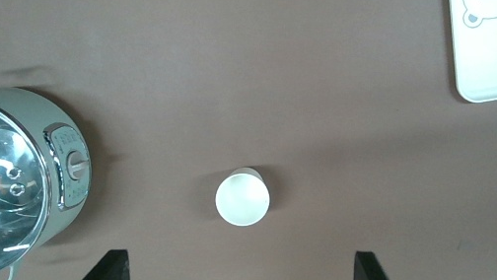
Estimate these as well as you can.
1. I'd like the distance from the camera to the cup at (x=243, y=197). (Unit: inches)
About 21.4 in
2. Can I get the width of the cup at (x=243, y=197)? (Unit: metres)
About 0.078 m
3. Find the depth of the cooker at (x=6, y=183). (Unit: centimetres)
About 55.6 cm
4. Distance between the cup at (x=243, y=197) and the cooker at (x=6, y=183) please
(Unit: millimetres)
About 349 mm
